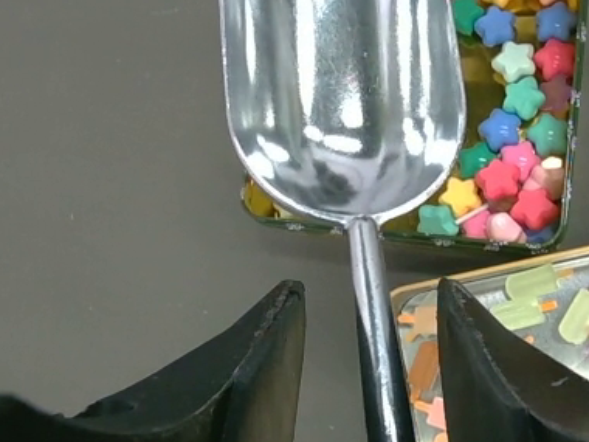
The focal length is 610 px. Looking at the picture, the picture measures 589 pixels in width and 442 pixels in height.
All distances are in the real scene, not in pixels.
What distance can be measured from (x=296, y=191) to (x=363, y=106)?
2.8 cm

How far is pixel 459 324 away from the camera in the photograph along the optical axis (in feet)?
0.356

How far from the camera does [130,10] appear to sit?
453mm

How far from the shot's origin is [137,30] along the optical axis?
0.448 meters

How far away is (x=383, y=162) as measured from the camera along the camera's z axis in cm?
15.1

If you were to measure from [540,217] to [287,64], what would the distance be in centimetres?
18.8

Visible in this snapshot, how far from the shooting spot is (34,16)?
48.6cm

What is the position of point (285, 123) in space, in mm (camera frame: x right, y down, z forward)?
(-2, -25, 156)

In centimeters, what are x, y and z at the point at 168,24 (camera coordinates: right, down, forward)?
(-8.8, -13.9, 43.9)

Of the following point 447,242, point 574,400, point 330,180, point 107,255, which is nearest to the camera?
point 574,400

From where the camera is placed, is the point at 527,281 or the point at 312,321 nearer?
the point at 527,281

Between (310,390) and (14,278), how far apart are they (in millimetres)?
234

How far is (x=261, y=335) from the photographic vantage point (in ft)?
0.350

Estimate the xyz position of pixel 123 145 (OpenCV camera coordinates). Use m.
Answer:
(-0.118, -0.053, 0.436)

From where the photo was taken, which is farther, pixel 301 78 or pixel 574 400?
pixel 301 78

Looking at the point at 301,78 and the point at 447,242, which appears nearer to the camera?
the point at 301,78

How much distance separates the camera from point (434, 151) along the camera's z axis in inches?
5.90

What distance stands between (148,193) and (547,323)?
0.268m

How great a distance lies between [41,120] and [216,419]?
0.444 meters

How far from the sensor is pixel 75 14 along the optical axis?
47.2cm

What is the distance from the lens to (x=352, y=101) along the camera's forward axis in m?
0.155

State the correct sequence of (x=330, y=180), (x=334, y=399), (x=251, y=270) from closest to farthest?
(x=330, y=180) < (x=334, y=399) < (x=251, y=270)

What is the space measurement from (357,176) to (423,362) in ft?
0.675
